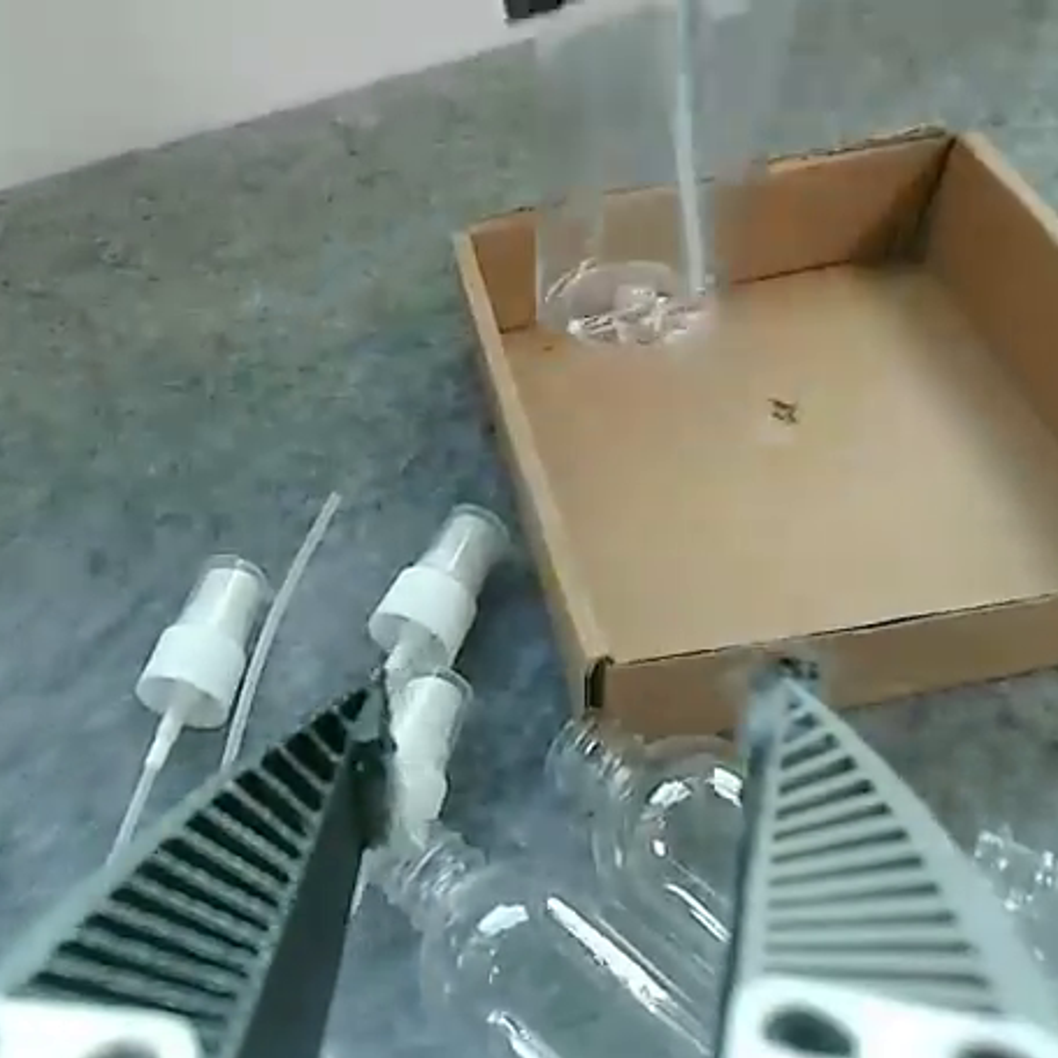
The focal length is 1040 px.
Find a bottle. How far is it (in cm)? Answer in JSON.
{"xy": [544, 975], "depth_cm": 21.6}
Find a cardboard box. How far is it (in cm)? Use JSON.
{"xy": [889, 476], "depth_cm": 28.0}
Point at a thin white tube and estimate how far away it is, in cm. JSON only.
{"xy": [332, 504], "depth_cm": 29.9}
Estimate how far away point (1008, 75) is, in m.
0.387
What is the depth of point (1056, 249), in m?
0.270
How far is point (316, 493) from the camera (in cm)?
30.2
